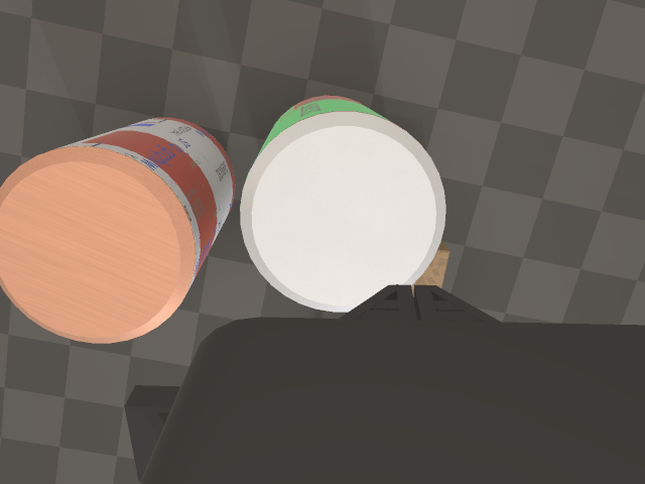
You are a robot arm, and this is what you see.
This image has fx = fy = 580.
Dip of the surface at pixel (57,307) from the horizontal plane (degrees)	0
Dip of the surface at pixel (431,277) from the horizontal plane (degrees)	0
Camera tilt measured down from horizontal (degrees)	73
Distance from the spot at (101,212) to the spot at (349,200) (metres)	0.08
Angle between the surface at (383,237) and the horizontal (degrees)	0
